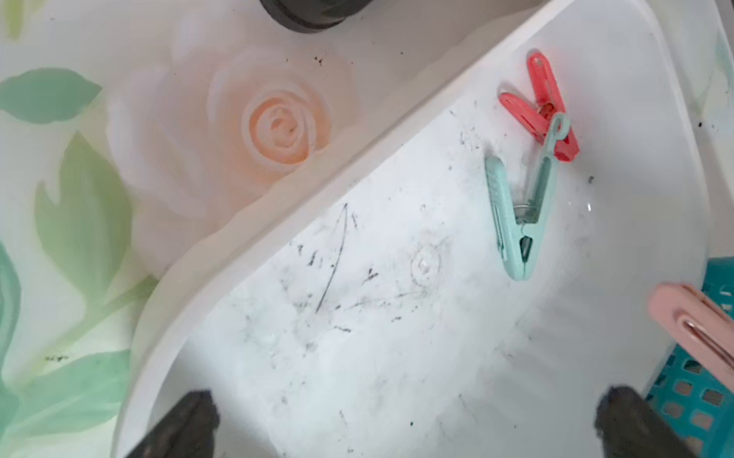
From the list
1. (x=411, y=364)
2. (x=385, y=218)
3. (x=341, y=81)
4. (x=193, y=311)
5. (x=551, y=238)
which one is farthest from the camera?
(x=551, y=238)

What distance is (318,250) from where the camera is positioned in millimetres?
212

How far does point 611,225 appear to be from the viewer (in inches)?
11.11

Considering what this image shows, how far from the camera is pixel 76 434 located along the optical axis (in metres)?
0.186

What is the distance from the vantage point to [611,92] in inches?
9.38

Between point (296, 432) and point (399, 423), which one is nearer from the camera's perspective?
point (296, 432)

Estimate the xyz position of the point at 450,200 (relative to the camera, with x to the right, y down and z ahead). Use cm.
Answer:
(3.9, -1.3, 24.1)

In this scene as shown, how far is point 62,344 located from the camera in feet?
0.586

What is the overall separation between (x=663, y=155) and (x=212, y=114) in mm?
205

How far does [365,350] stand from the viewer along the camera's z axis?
0.762 ft

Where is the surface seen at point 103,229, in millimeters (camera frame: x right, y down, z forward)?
(-82, -2, 177)

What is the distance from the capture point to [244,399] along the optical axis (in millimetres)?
209

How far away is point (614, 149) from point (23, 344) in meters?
0.253

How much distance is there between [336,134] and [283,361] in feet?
0.271

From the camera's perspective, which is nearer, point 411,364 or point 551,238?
point 411,364

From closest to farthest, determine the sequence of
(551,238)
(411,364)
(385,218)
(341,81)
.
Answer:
(341,81) < (385,218) < (411,364) < (551,238)

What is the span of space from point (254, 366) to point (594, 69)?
0.190 meters

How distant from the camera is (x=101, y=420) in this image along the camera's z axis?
0.189 meters

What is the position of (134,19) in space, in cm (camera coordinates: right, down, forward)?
(-7.4, -6.3, 16.8)

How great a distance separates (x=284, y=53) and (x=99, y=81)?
6.1 cm

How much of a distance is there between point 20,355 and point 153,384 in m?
0.070

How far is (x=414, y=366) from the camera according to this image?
0.246m

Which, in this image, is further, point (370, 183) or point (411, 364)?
point (411, 364)
